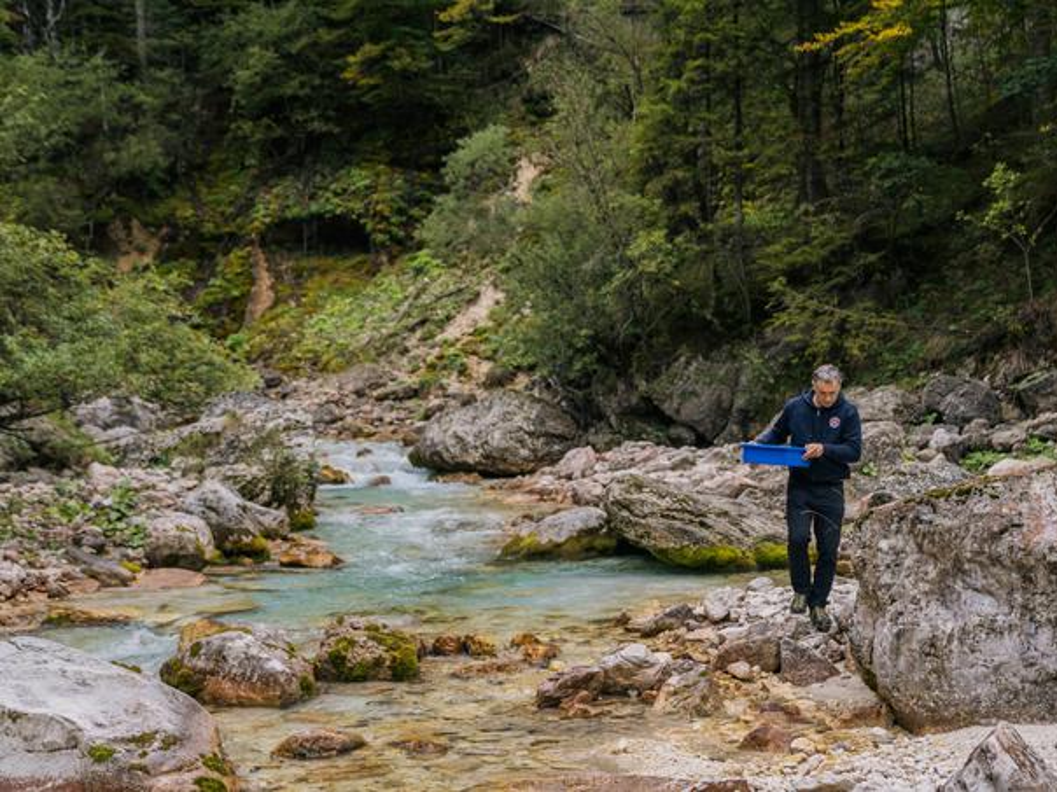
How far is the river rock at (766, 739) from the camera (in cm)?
521.9
